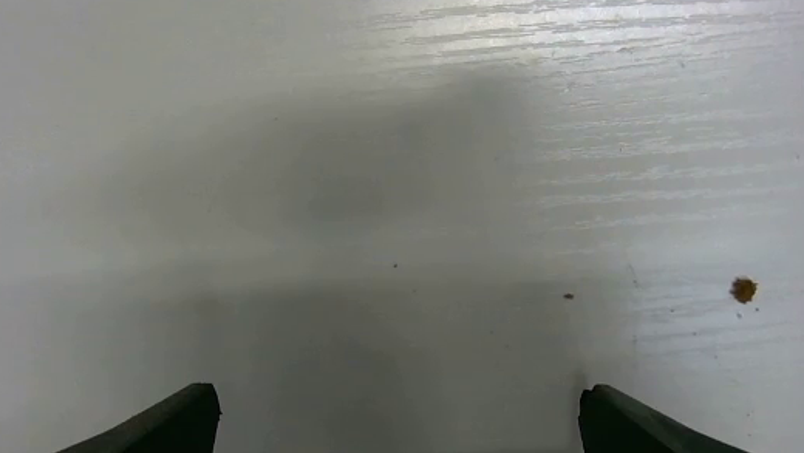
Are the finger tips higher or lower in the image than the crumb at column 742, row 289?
Lower
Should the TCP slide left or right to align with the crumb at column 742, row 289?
Right
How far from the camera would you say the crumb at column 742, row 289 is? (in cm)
14.2 cm
